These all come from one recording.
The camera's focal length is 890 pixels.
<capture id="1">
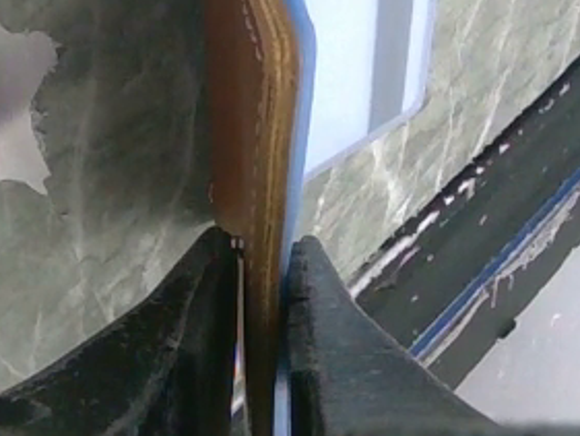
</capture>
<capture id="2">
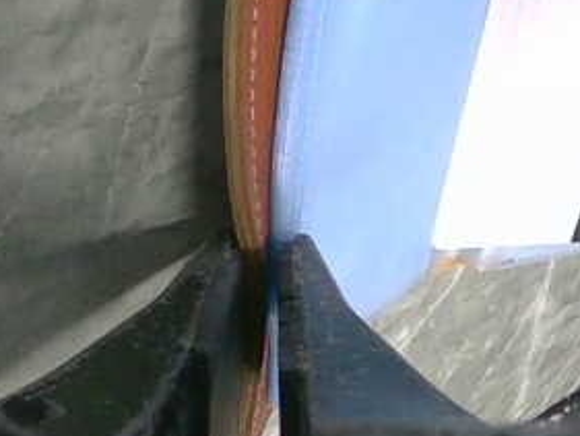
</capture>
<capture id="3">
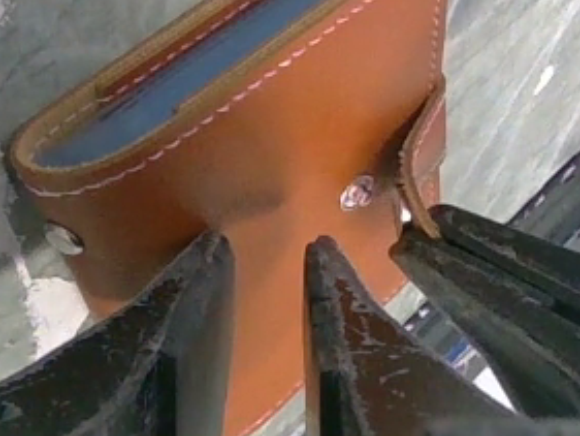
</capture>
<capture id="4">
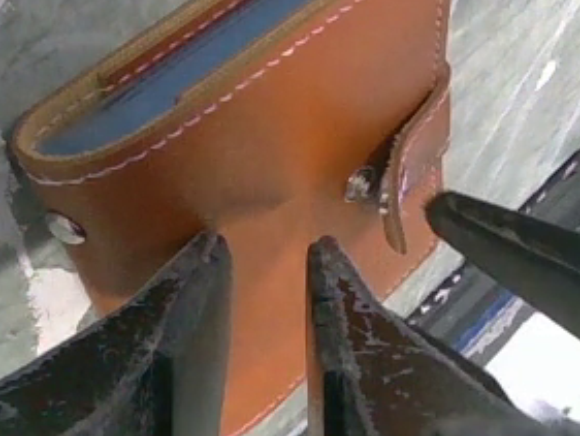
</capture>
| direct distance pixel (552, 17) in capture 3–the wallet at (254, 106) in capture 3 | 5.9 inches |
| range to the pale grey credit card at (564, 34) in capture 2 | 6.7 inches |
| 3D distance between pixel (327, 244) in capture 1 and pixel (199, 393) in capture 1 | 6.8 inches |
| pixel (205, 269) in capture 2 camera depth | 4.8 inches |
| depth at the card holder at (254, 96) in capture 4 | 5.1 inches |
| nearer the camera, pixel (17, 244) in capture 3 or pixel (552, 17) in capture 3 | pixel (17, 244) in capture 3 |
